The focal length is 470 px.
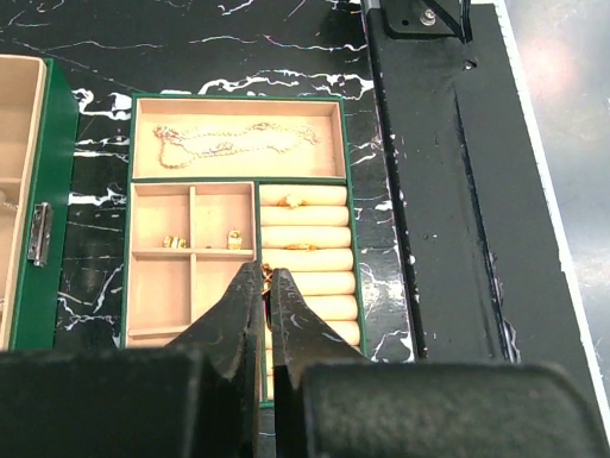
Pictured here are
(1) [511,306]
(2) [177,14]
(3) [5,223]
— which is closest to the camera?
(3) [5,223]

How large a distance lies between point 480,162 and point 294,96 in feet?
0.516

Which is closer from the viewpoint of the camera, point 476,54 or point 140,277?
point 140,277

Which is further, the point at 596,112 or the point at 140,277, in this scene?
the point at 596,112

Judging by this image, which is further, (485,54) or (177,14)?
(485,54)

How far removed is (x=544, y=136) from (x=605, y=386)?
0.196 meters

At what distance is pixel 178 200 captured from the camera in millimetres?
325

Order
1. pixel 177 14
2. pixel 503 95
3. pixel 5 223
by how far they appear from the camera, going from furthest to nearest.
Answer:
pixel 503 95 > pixel 177 14 > pixel 5 223

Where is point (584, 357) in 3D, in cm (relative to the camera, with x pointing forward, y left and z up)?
(34.5, -20.1, -9.2)

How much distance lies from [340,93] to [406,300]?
6.75 inches

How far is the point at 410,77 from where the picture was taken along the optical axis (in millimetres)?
389

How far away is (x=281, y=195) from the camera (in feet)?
1.061

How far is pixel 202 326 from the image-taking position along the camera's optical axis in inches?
3.63

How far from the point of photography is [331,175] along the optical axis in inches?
13.82

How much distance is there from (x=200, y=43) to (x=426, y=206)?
222 mm

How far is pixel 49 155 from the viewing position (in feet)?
0.919

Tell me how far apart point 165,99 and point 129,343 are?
0.170 metres

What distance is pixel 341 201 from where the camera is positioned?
0.331m

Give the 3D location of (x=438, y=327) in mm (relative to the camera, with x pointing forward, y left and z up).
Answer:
(335, -94, -70)

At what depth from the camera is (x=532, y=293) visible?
352 mm

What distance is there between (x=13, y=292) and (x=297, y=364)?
22.9 cm

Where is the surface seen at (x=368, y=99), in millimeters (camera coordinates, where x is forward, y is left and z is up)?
(380, -51, 106)

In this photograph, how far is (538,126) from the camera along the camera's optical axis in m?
0.396
